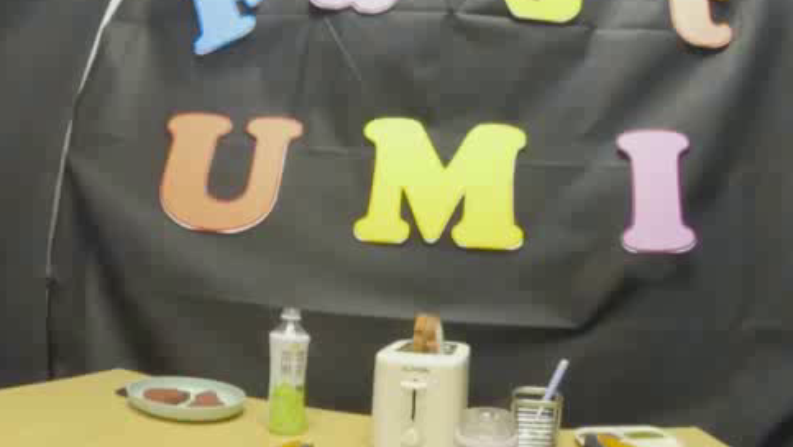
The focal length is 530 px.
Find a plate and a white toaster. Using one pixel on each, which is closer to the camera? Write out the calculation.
Plate: pixel (196, 387), depth ≈ 80.3 cm
White toaster: pixel (421, 378), depth ≈ 65.5 cm
Comparison: 65.5 < 80.3
Closer: white toaster
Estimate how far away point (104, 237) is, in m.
0.99
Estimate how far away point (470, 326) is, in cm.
95.9
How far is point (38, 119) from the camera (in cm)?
94.2
